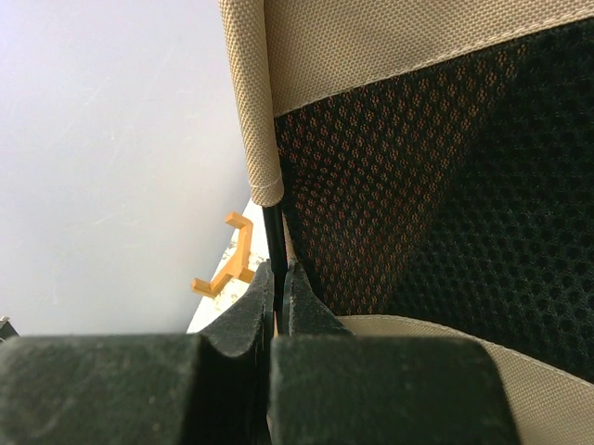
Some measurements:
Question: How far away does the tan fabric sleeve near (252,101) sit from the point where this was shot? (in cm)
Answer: I'd estimate 10.5 cm.

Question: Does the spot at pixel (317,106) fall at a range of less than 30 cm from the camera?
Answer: yes

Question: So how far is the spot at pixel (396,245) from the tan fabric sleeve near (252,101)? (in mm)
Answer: About 87 mm, straight-line.

